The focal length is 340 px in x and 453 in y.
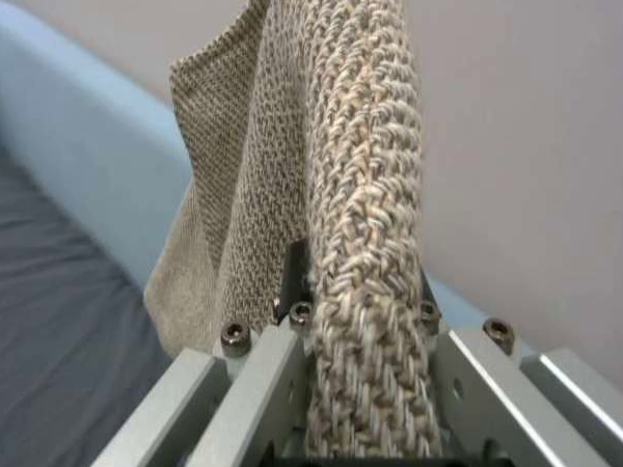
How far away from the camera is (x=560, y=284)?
1.775 feet

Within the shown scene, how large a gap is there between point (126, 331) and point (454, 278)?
781 millimetres

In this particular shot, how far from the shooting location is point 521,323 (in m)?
0.59

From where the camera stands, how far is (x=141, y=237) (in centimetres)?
91.9

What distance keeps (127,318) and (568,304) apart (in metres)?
0.97

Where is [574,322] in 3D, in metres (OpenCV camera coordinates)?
(0.433, 0.109, 0.544)

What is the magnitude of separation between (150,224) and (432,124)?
2.367ft

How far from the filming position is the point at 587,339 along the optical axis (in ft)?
1.77

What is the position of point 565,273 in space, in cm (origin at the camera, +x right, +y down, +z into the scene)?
(40.8, 4.8, 53.3)

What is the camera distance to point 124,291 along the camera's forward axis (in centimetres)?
93.3

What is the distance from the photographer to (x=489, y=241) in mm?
584

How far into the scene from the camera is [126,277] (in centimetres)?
97.5

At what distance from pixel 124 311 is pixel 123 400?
0.22m

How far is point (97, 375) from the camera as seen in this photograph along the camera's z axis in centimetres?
73.3

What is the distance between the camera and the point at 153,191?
0.85 m

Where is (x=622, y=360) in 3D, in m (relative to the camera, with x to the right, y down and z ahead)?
(0.491, 0.151, 0.522)

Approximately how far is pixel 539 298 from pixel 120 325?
3.042ft

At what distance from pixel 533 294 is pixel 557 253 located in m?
0.07
